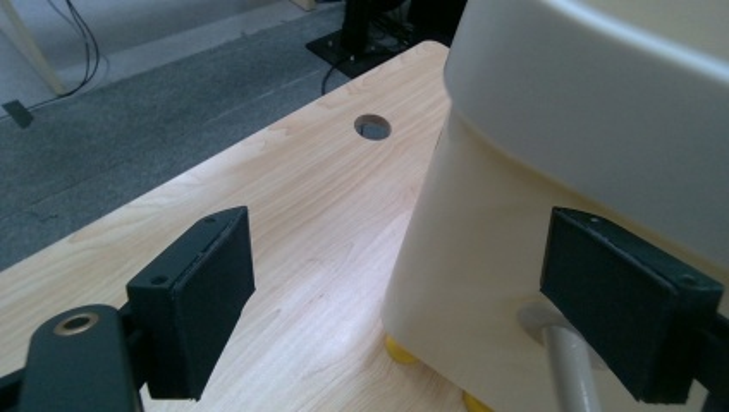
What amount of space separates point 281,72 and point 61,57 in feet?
2.758

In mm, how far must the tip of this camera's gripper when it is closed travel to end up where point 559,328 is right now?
68

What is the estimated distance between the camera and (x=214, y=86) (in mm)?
1468

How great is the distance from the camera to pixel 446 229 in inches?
6.06

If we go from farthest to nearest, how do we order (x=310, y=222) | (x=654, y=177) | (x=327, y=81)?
1. (x=327, y=81)
2. (x=310, y=222)
3. (x=654, y=177)

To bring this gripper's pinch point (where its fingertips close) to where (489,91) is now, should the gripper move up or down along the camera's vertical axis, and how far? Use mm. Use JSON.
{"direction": "up", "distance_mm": 39}

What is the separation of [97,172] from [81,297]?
1056mm

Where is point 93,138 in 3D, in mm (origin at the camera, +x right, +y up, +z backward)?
(-908, 229, -1241)

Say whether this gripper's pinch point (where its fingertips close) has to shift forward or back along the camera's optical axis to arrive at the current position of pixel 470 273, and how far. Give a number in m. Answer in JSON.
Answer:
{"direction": "forward", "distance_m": 0.046}

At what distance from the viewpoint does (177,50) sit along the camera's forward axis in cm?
157.4

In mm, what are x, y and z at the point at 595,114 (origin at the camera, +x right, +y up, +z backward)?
(56, 23, -90)

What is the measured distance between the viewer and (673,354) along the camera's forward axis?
0.064 metres

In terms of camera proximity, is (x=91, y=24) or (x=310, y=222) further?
(x=91, y=24)

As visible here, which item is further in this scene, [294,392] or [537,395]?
[294,392]

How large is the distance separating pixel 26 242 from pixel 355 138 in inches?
41.67

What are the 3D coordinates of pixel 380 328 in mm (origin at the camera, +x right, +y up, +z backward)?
(15, -111, -338)

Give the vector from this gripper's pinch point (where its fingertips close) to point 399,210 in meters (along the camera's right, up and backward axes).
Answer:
(0.030, 0.003, -0.305)

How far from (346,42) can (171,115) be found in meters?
0.817

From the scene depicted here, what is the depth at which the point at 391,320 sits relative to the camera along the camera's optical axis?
250mm

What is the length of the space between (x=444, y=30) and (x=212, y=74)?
971mm

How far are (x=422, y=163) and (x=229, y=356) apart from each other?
0.988 feet

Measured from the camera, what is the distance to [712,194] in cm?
8.8

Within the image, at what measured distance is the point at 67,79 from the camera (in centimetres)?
138.0

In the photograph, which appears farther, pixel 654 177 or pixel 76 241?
pixel 76 241

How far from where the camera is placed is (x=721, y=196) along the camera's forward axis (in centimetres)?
8.7

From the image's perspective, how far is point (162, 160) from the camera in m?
1.227

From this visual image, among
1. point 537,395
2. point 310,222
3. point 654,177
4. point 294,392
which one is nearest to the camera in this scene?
point 654,177
